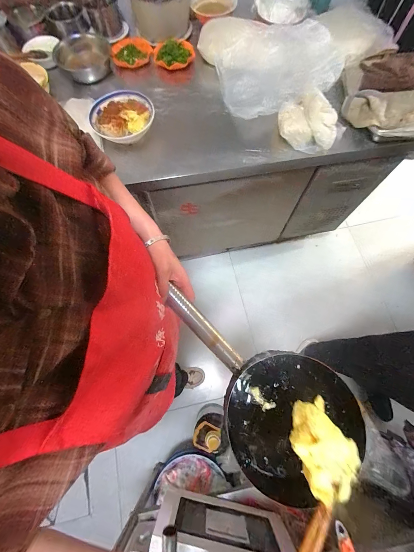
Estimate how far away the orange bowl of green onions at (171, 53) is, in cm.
91.7
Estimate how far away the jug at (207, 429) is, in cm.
106.5
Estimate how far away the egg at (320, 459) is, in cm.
28.3
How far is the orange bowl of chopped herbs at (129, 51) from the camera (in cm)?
92.9
